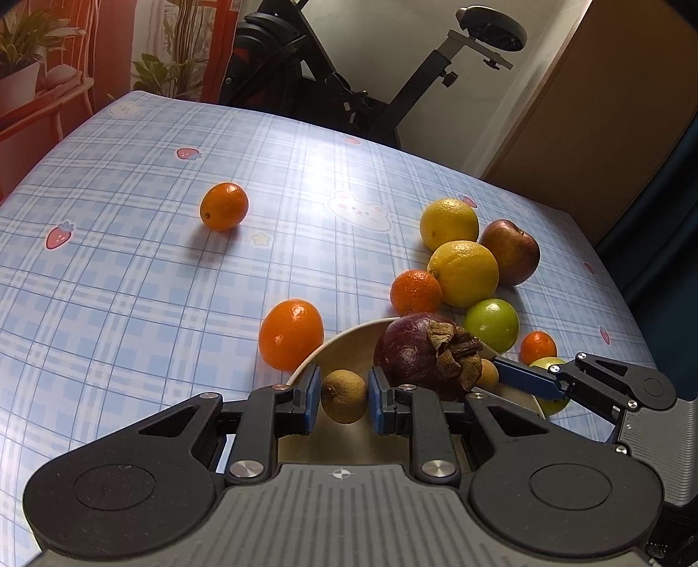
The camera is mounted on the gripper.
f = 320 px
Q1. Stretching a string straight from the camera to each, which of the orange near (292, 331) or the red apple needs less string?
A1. the orange

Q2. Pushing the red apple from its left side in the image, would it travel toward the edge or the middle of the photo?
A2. the edge

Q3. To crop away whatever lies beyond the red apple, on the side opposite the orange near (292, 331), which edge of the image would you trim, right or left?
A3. right

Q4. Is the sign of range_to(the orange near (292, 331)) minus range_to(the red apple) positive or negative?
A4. negative

